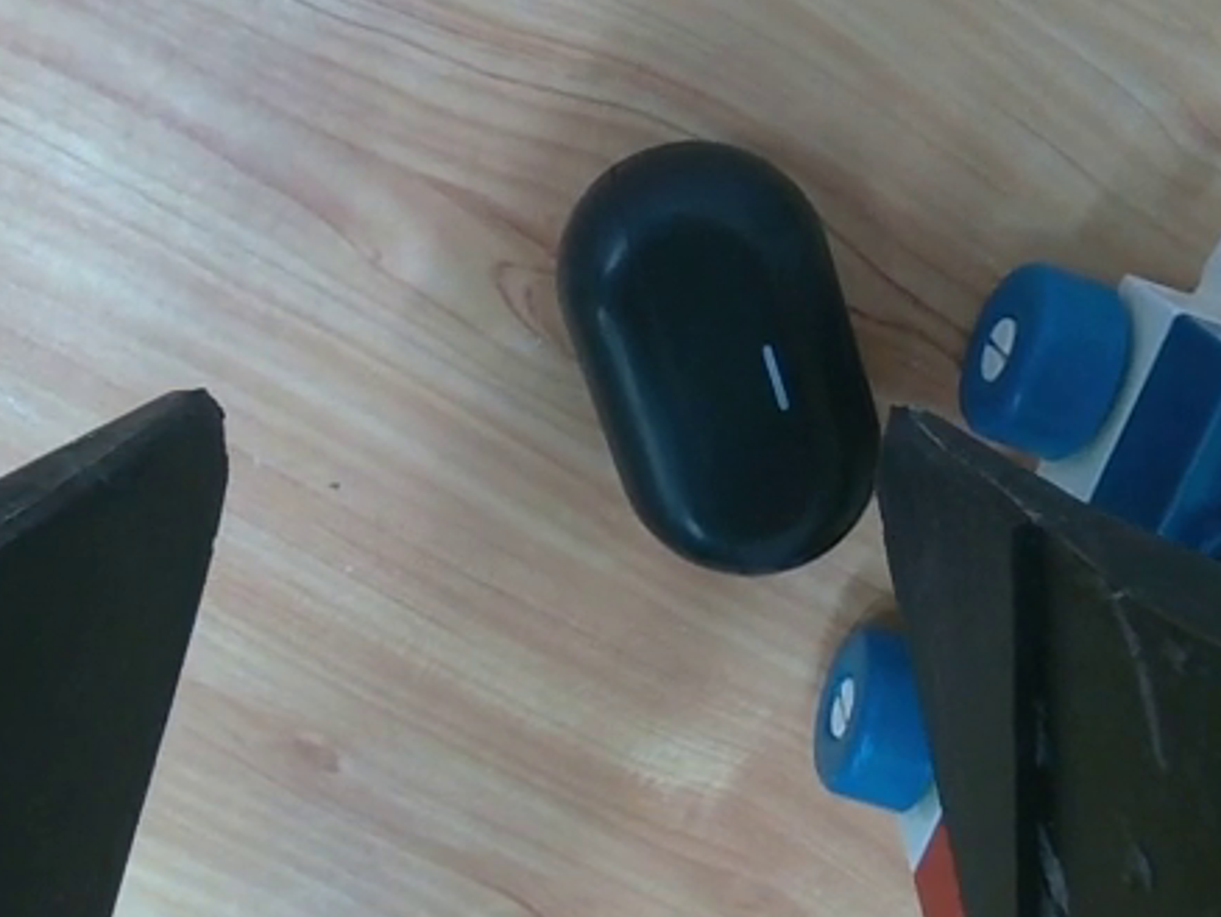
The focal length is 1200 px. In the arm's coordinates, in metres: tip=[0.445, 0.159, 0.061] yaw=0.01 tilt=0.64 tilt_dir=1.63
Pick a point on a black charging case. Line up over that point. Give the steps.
Black charging case: pixel (698, 288)
Where the gripper would land: (562, 357)
Error right in the image: about 0.019 m
Error up in the image: about 0.013 m
Image right, in the arm's axes = (cos(yaw), sin(yaw)) = (cos(0.01), sin(0.01)) = (1.000, 0.010)
Image up, in the arm's axes = (-sin(yaw), cos(yaw)) = (-0.010, 1.000)
Move = error right * image right + error up * image up = 0.019 * (1.000, 0.010) + 0.013 * (-0.010, 1.000) = (0.019, 0.013) m
Target = tip + move = (0.445, 0.159) + (0.019, 0.013) = (0.464, 0.172) m
Distance to move = sqrt(0.019^2 + 0.013^2) = 0.023 m
Already lined up (within 0.02 m)? 0.023 >= 0.02, so no
